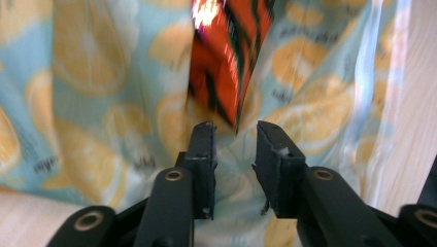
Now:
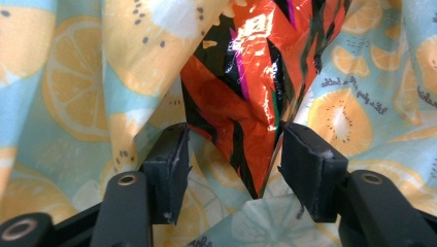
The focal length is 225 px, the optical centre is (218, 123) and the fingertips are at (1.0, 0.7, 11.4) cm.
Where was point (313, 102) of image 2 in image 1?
[274, 53]
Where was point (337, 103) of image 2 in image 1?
[295, 50]
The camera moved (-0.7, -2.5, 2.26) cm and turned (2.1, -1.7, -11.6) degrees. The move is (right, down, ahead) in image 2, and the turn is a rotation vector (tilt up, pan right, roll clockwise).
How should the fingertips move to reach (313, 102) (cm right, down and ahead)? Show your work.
Same point in image 1: (274, 53)
Lens distortion: small
Corrected for the turn = (274, 53) rotated by (-2.1, 1.7, 11.6) degrees = (293, 75)
Parallax in y = 75 - 102 = -27 px
Pixels from centre = 75 - 123 = -48 px
Depth = (focal length * move down - pixels from centre * move ahead) / parallax = (225 * (-2.5) - (-48) * 2.26) / (-27) = (-562.5 - (-108.48)) / (-27) = -454.02 / (-27) = 16.8 cm
Right of the camera = (x - centre x) * depth / focal length = (313 - 218) * 16.8 / 225 = 7.1 cm
Down from the camera = (y - centre y) * depth / focal length = (102 - 123) * 16.8 / 225 = -1.6 cm
From the fingertips = (right, down, depth) - fingertips = (7.1, -1.6, 16.8) - (1.0, 0.7, 11.4) = (6.1, -2.3, 5.4) cm
Between the fingers? no
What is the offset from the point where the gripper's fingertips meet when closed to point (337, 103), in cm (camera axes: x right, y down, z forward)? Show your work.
Same point in image 1: (295, 50)
Lens distortion: small
Corrected for the turn = (295, 50) rotated by (-2.1, 1.7, 11.6) degrees = (314, 76)
Parallax in y = 76 - 103 = -27 px
Pixels from centre = 76 - 123 = -47 px
Depth = (focal length * move down - pixels from centre * move ahead) / parallax = (225 * (-2.5) - (-47) * 2.26) / (-27) = (-562.5 - (-106.22)) / (-27) = -456.28 / (-27) = 16.9 cm
Right of the camera = (x - centre x) * depth / focal length = (337 - 218) * 16.9 / 225 = 8.9 cm
Down from the camera = (y - centre y) * depth / focal length = (103 - 123) * 16.9 / 225 = -1.5 cm
From the fingertips = (right, down, depth) - fingertips = (8.9, -1.5, 16.9) - (1.0, 0.7, 11.4) = (7.9, -2.2, 5.5) cm
Between the fingers? no
